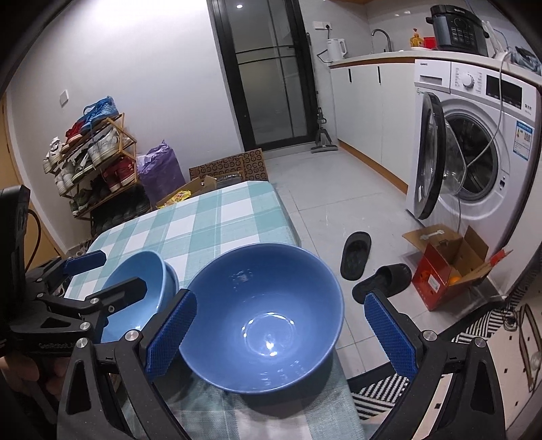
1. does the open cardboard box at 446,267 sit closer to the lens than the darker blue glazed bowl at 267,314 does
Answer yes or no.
No.
